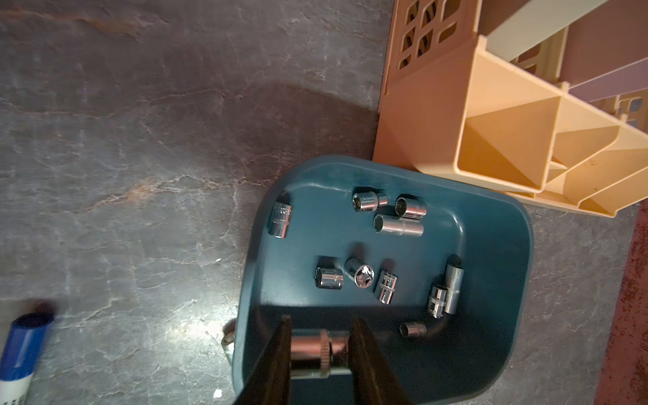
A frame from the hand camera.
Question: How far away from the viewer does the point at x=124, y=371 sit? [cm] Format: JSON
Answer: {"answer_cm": 16.5}

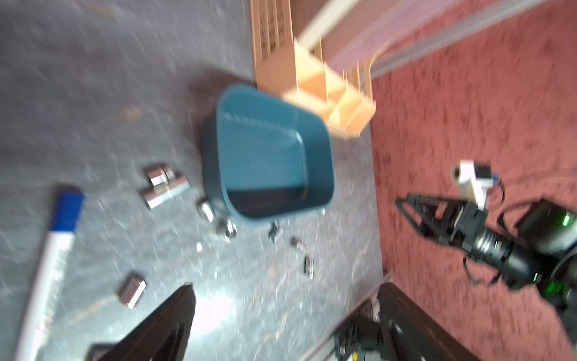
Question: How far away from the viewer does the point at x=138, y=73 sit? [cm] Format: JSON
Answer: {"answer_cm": 22.9}

